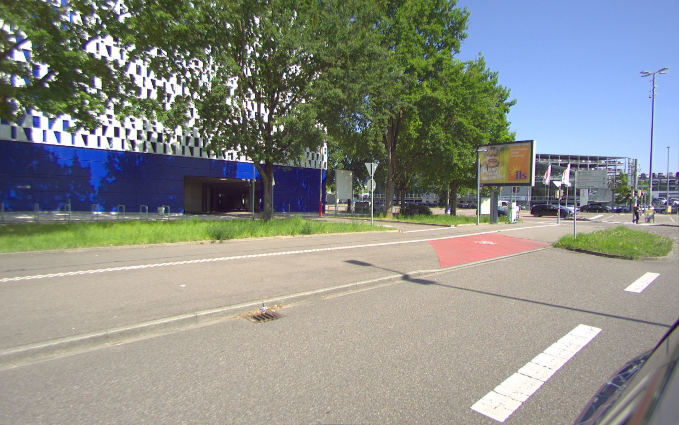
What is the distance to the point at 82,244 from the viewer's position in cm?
892

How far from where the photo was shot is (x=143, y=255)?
845 centimetres

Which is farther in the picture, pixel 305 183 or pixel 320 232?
pixel 305 183

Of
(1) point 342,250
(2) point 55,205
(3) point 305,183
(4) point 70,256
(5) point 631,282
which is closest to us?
(5) point 631,282

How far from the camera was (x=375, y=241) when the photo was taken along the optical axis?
13081mm

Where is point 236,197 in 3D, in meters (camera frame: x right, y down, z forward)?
(-14.79, -1.66, 52.64)

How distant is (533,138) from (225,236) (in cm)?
1991

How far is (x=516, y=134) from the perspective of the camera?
32.5 metres

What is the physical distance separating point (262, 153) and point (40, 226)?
9.81m

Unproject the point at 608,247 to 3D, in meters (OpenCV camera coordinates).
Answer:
(9.49, 1.29, 12.17)

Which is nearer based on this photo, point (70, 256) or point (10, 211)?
point (70, 256)

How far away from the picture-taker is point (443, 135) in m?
24.9

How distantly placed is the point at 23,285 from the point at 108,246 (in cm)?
371

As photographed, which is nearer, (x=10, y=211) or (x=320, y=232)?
(x=320, y=232)

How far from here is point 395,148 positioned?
28.1 meters

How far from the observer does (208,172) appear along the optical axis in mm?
29721

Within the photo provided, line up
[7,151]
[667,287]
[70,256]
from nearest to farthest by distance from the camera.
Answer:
[667,287] → [70,256] → [7,151]

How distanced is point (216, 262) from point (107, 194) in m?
21.3

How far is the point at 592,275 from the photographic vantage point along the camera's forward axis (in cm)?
797

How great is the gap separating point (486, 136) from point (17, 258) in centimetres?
3131

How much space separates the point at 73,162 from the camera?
23081 mm

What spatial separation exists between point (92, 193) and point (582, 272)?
27343 millimetres

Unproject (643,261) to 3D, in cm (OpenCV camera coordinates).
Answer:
(893, 148, 1016)
